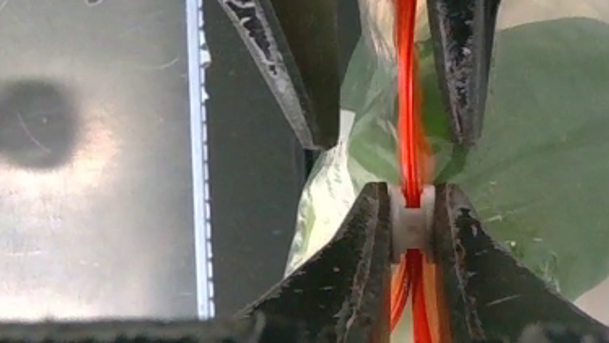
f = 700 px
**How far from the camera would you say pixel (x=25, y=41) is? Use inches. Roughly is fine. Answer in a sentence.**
The estimated depth of pixel (x=25, y=41) from the camera is 18in.

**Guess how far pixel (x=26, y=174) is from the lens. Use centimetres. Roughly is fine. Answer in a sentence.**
Along the camera's viewing axis, pixel (x=26, y=174) is 45cm out.

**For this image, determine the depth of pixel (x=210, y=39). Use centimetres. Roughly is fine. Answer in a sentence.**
Seen from the camera, pixel (x=210, y=39) lies at a depth of 41cm.

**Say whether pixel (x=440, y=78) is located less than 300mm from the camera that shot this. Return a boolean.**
true

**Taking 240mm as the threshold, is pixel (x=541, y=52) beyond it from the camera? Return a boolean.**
false

